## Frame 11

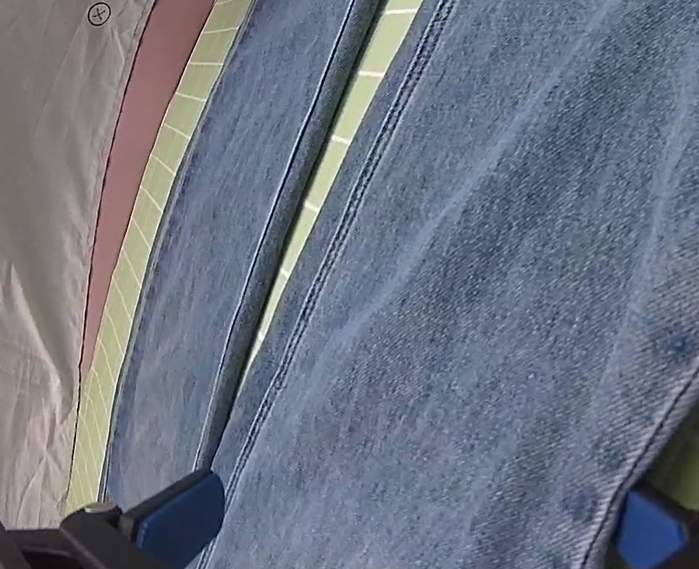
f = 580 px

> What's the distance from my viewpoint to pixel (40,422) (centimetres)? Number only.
70.6
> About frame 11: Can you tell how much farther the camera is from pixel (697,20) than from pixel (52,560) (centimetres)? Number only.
6.1
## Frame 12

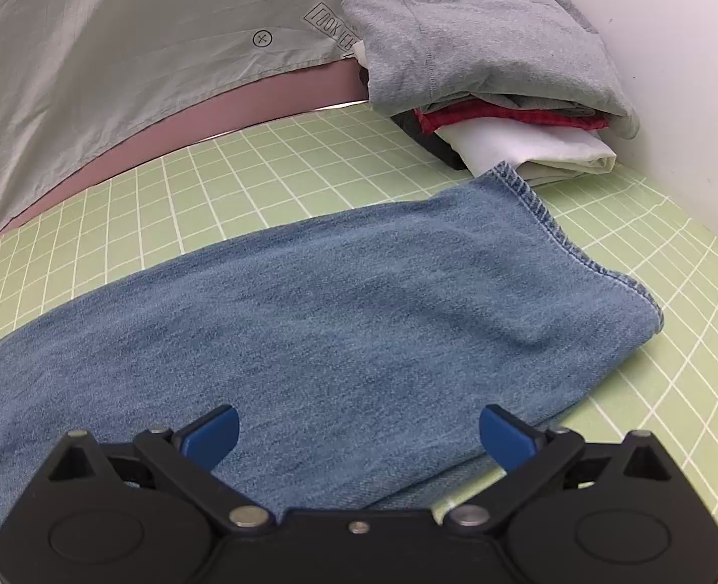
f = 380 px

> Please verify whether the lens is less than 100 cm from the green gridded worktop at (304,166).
yes
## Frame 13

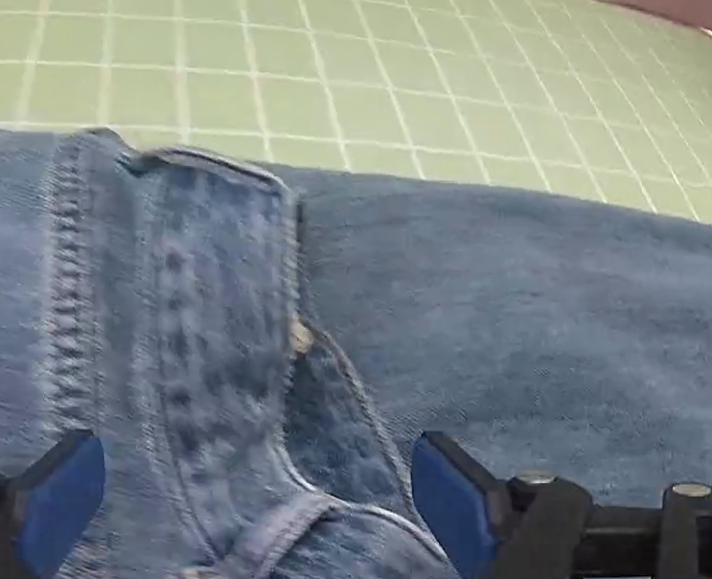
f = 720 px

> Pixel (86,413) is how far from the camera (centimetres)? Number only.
18.1
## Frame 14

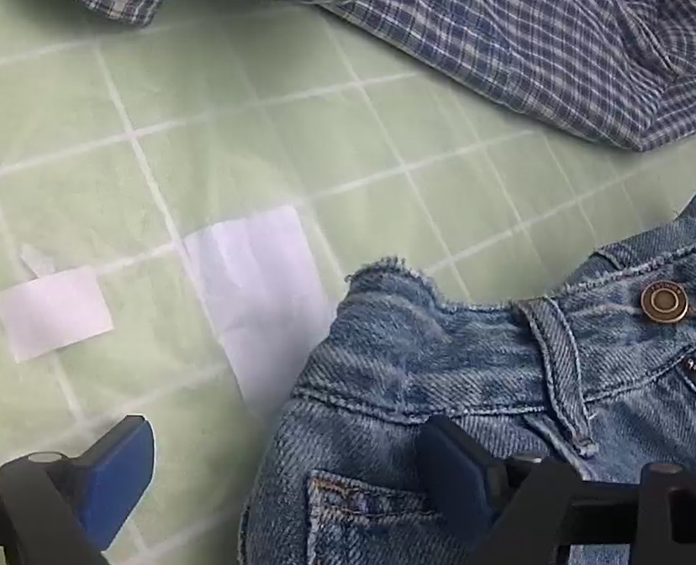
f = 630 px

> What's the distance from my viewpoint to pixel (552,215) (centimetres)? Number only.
27.2
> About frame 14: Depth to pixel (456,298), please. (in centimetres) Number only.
22.7
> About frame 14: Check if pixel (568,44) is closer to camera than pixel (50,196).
no
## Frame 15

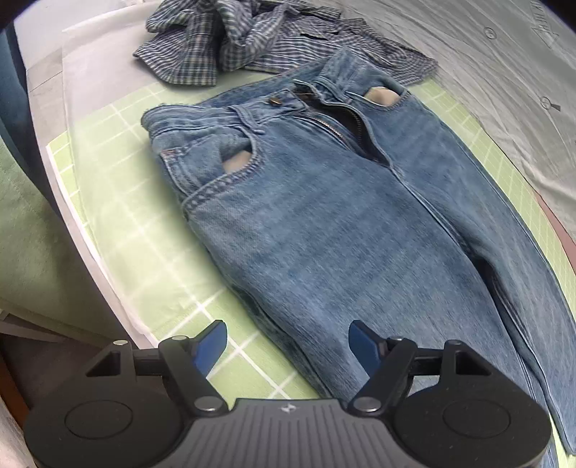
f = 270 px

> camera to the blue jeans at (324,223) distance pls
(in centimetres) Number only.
20.2
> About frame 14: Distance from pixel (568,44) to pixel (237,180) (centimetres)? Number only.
18.9
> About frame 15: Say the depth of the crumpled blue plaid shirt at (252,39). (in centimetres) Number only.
21.1
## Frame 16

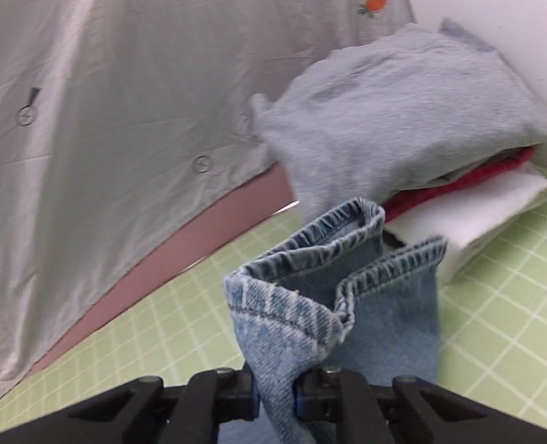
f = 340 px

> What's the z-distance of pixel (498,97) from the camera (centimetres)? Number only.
28.6
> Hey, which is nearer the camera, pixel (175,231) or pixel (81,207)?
pixel (81,207)
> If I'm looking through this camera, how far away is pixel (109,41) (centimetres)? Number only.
38.5
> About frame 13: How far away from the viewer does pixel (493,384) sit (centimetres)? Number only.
27.4
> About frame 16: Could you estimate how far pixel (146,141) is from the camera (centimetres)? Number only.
48.0
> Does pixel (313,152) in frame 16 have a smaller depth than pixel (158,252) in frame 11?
yes
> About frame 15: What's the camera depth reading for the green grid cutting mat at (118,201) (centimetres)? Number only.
18.5
